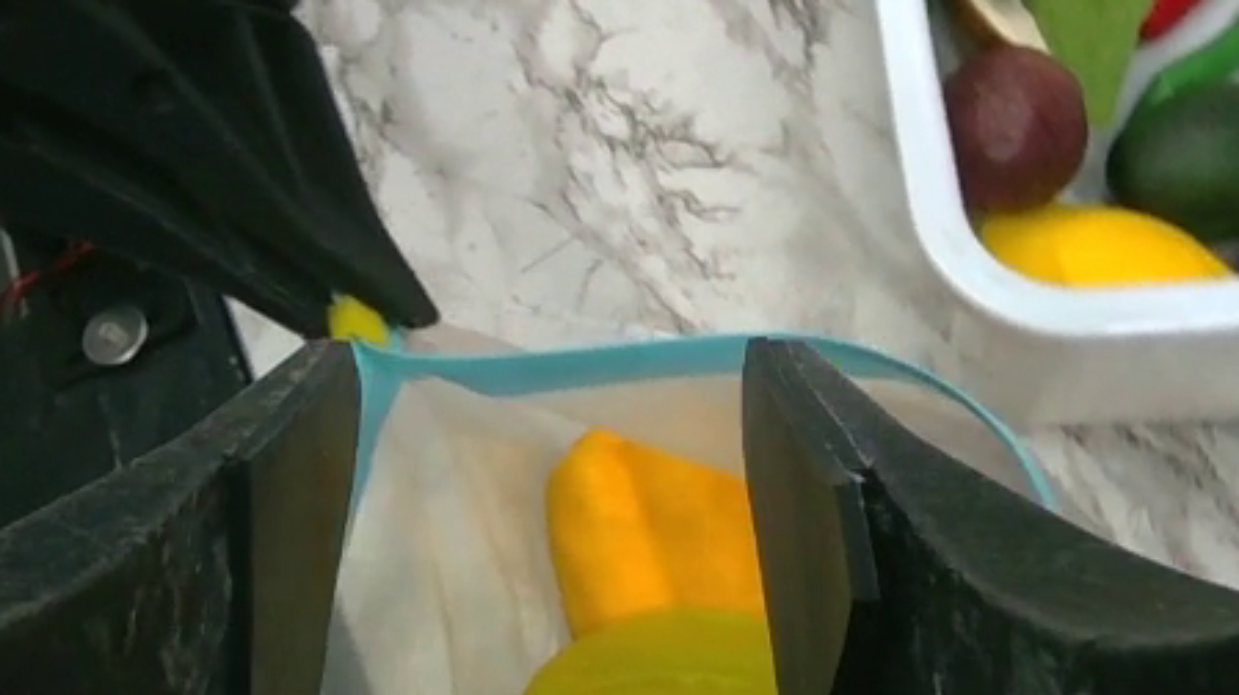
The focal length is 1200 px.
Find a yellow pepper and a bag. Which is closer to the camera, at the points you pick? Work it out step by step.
Yellow pepper: pixel (652, 514), depth ≈ 32.5 cm
Bag: pixel (448, 624), depth ≈ 44.9 cm
Compare the depths: 32.5 < 44.9
Closer to the camera: yellow pepper
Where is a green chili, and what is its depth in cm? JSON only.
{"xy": [1221, 59], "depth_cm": 48.9}
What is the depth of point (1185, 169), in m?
0.435
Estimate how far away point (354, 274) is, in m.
0.249
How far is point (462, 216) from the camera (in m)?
0.541
